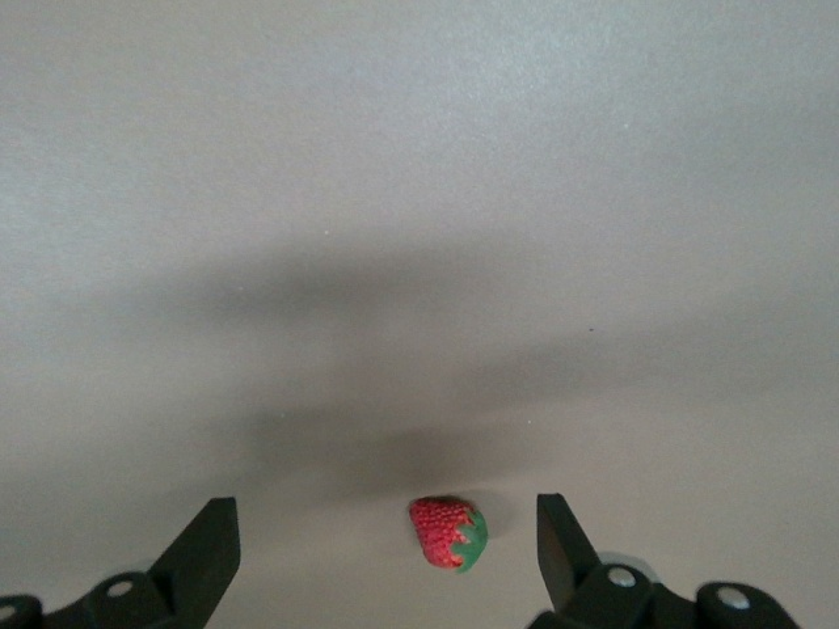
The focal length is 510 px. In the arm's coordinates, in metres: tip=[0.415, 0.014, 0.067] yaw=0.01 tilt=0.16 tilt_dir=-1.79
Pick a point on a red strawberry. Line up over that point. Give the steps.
Red strawberry: pixel (450, 524)
Where the gripper would land: (403, 401)
Offset right in the image ~ 0.021 m
Offset up in the image ~ -0.054 m
Image right, in the arm's axes = (cos(yaw), sin(yaw)) = (cos(0.01), sin(0.01)) = (1.000, 0.010)
Image up, in the arm's axes = (-sin(yaw), cos(yaw)) = (-0.010, 1.000)
Move = offset right * image right + offset up * image up = 0.021 * (1.000, 0.010) + (-0.054) * (-0.010, 1.000) = (0.022, -0.054) m
New position = tip + move = (0.415, 0.014) + (0.022, -0.054) = (0.437, -0.040) m
Length of the move = sqrt(0.022**2 + (-0.054)**2) = 0.058 m
Already lined up (within 0.02 m)? 0.058 >= 0.02, so no
